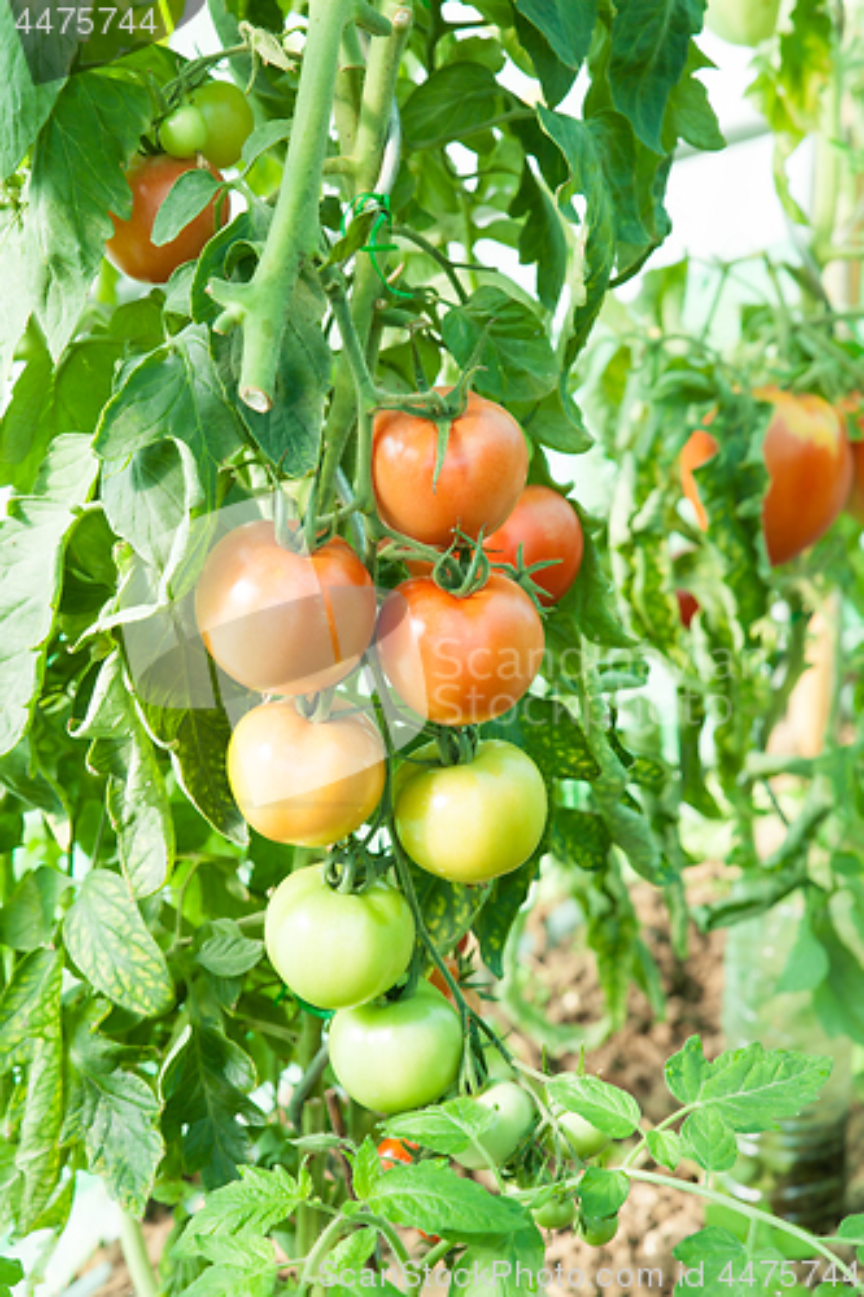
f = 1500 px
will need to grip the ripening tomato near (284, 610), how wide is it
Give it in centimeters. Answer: 6.8 centimeters
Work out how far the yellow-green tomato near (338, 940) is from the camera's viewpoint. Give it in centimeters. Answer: It's 59.4 centimeters away.
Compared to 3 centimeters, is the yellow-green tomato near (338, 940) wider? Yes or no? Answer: yes
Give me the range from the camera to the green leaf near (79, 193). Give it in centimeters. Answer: It's roughly 61.3 centimeters from the lens.
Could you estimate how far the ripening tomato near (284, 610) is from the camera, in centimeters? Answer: Approximately 55.5 centimeters.
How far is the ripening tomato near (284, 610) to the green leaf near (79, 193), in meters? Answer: Just about 0.203 meters.
